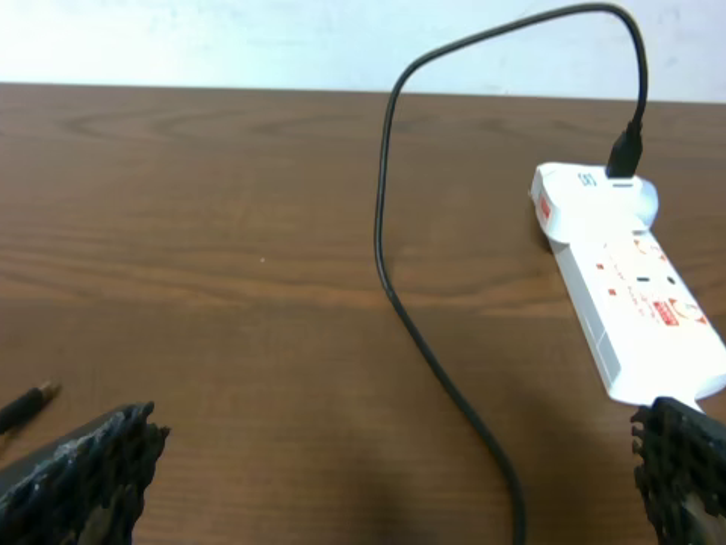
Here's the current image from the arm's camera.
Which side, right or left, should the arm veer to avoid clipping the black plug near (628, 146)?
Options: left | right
left
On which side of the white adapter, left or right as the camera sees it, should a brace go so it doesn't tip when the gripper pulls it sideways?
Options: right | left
left
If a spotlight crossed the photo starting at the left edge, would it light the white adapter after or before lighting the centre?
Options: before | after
after
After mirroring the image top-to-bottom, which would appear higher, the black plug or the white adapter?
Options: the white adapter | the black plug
the white adapter
